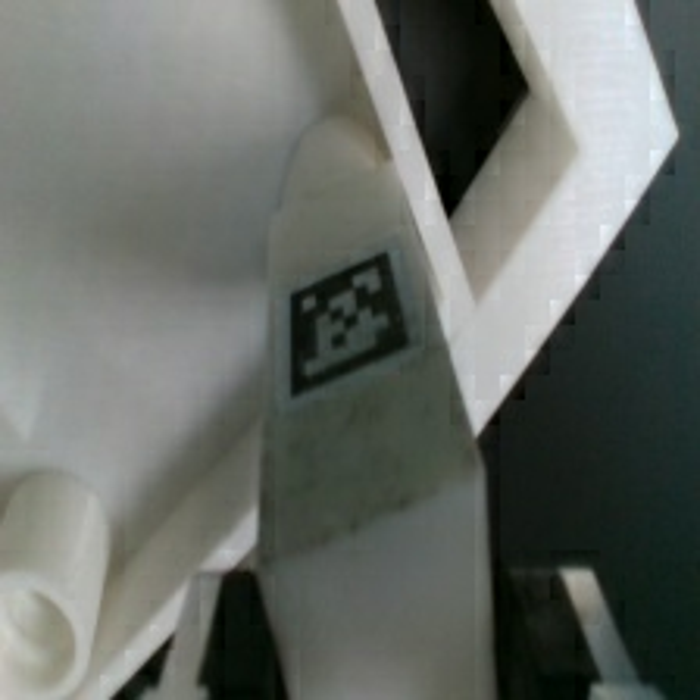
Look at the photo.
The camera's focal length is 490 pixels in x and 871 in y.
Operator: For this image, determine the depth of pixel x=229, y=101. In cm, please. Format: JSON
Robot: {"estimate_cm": 13.4}
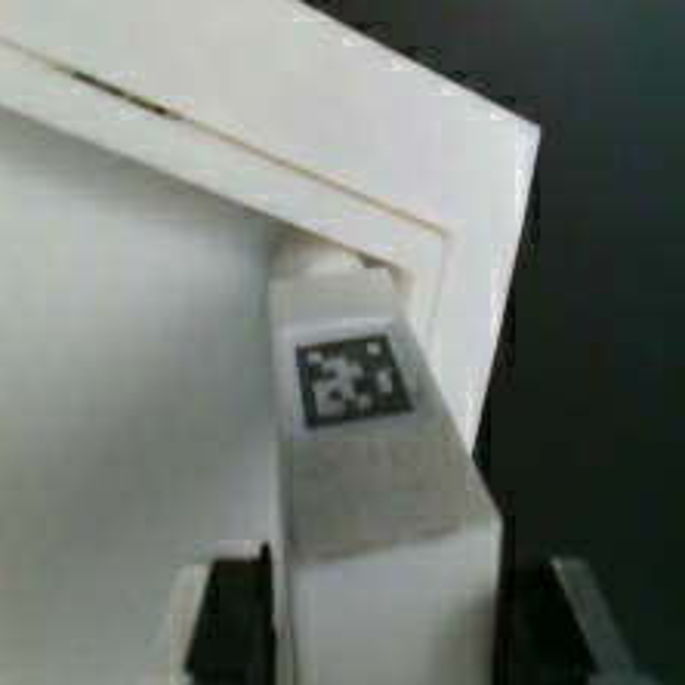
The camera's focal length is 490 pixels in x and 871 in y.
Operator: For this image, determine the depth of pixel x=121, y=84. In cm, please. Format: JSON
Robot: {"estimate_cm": 10.7}
